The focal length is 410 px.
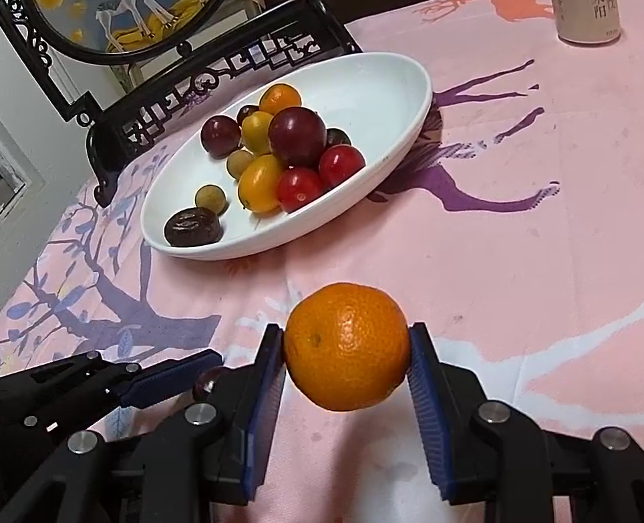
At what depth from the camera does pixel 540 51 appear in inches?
11.52

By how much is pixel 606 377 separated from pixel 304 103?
353 mm

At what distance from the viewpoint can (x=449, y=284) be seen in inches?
7.60

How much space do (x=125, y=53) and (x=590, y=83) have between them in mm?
508

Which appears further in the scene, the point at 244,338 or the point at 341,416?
the point at 244,338

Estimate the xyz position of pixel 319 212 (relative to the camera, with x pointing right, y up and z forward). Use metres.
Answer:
(-0.001, 0.027, 0.223)

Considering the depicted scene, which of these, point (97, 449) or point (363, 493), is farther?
point (363, 493)

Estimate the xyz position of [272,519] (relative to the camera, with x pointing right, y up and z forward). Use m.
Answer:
(-0.023, -0.112, 0.151)

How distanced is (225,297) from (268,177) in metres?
0.083

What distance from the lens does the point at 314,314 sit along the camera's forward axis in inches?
4.57

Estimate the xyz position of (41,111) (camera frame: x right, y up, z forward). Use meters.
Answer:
(-0.985, 0.492, 1.115)

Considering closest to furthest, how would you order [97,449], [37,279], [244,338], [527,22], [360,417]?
[97,449] → [360,417] → [244,338] → [527,22] → [37,279]

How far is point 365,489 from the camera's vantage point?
0.479 ft

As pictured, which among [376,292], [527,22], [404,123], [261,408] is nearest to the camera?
[261,408]

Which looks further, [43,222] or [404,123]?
[43,222]

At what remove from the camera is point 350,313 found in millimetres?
112

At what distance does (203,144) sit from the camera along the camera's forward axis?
0.380 m

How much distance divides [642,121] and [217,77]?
1.555 feet

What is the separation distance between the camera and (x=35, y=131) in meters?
1.106

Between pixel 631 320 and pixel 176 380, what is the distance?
21.3 centimetres

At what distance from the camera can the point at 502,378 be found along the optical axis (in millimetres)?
151

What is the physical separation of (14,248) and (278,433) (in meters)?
1.347

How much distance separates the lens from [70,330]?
1.078ft
